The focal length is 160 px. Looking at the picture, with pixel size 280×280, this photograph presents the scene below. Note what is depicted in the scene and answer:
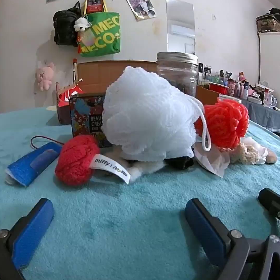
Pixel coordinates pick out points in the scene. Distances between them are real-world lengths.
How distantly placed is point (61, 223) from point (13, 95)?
1661 mm

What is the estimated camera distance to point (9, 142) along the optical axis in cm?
19.9

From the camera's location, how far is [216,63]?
1.43 meters

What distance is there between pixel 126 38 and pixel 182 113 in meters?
1.40

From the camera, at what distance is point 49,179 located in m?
0.13

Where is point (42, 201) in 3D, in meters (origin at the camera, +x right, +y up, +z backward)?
(-0.064, -0.040, -0.086)

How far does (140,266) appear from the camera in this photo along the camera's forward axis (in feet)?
0.22

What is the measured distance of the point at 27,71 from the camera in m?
1.11

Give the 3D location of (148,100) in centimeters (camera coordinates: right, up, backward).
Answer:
(0.7, 3.1, -12.0)

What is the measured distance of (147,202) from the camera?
0.381 ft

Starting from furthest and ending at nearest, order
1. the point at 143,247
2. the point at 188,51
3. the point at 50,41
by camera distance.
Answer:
1. the point at 188,51
2. the point at 50,41
3. the point at 143,247

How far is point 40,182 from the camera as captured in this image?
0.12 metres

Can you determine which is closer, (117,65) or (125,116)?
(125,116)

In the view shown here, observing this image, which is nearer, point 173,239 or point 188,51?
point 173,239

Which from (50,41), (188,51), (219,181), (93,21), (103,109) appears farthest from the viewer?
(188,51)

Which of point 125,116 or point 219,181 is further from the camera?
point 219,181

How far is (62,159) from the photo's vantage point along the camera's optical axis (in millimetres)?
122

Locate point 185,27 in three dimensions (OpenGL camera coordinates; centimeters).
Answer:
(47.6, 109.5, -123.7)

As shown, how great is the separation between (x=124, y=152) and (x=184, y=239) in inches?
3.31

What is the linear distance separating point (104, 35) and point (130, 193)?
4.031 feet

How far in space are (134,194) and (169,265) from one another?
0.07 meters

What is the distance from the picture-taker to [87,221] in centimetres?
9.4

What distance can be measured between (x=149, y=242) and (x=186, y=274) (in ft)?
0.10
